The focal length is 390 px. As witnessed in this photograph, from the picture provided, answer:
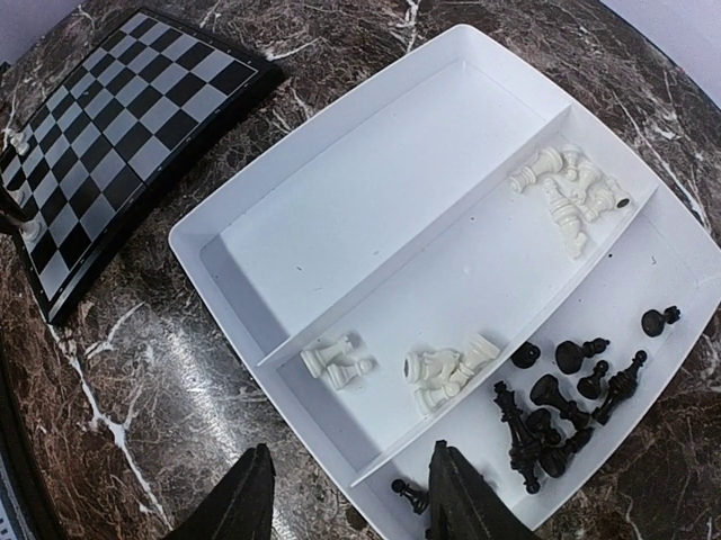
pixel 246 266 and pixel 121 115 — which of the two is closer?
pixel 246 266

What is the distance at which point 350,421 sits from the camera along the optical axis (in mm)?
210

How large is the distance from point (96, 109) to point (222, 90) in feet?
0.50

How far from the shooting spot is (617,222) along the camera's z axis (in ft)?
0.70

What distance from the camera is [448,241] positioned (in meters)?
0.23

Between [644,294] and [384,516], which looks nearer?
[384,516]

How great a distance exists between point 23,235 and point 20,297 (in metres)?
0.06

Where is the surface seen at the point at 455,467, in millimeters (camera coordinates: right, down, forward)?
(25, 46, 80)

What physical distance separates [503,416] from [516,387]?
19mm

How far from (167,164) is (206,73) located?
9.5 centimetres

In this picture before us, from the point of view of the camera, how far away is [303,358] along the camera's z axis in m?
0.21

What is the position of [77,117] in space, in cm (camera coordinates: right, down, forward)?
(-28.2, -15.8, 30.9)

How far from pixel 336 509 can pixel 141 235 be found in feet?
0.79

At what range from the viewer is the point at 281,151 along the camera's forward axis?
236mm

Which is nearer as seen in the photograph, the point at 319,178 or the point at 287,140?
the point at 287,140

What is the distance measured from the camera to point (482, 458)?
192 mm

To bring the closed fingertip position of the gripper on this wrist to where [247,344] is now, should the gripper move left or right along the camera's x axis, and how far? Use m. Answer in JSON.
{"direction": "left", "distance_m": 0.060}

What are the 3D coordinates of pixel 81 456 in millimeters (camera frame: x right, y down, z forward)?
(-209, 144, 226)

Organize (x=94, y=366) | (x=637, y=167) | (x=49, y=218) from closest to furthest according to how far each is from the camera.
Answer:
(x=637, y=167) → (x=94, y=366) → (x=49, y=218)

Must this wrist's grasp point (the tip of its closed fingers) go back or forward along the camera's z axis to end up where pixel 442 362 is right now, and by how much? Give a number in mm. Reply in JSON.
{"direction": "forward", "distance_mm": 114}

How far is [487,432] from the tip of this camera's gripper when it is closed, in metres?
0.13

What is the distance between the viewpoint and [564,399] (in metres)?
0.19

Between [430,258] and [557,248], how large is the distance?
83 millimetres

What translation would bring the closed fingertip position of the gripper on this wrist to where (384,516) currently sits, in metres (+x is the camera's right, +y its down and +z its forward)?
(0.018, 0.079, 0.083)

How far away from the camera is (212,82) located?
0.28 m

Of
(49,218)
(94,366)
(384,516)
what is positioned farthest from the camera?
(49,218)

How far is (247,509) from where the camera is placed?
73 millimetres
